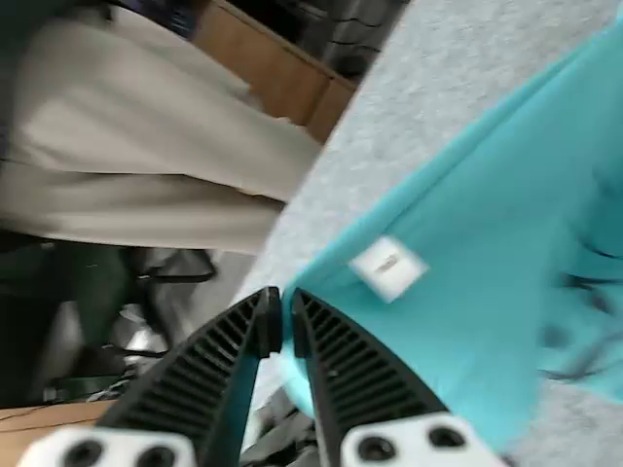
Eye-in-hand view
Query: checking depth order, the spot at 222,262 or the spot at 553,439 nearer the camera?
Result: the spot at 553,439
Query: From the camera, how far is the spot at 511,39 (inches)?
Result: ~14.9 in
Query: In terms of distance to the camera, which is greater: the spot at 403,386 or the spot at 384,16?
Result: the spot at 384,16
